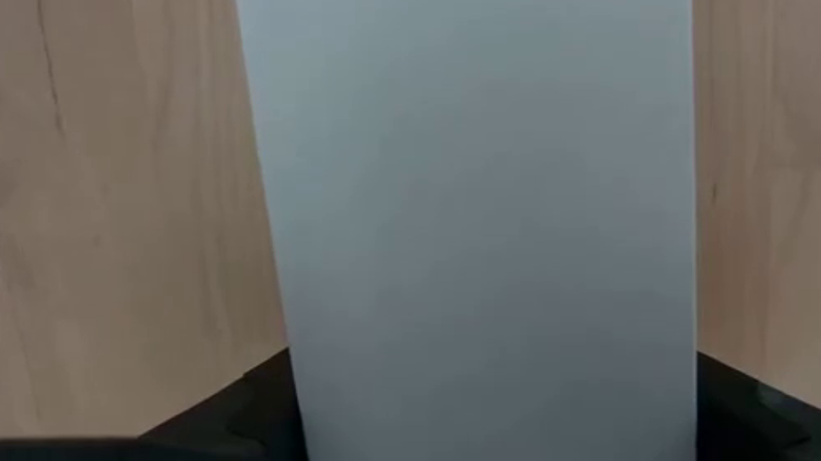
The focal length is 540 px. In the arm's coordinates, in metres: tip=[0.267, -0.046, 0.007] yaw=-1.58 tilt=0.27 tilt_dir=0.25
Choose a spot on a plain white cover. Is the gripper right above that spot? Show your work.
Plain white cover: pixel (478, 194)
Going straight down, the gripper lands at: (484, 337)
Gap right in the image: about -0.002 m
Gap up in the image: about 0.029 m
Image right, in the arm's axes = (cos(yaw), sin(yaw)) = (cos(-1.58), sin(-1.58)) = (-0.009, -1.000)
Image up, in the arm's axes = (-sin(yaw), cos(yaw)) = (1.000, -0.009)
Move = gap right * image right + gap up * image up = -0.002 * (-0.009, -1.000) + 0.029 * (1.000, -0.009) = (0.029, 0.002) m
Goal = tip + move = (0.267, -0.046) + (0.029, 0.002) = (0.296, -0.044) m
Distance to move = sqrt(0.029^2 + 0.002^2) = 0.029 m
Lined up (within 0.02 m)? 0.029 >= 0.02, so no
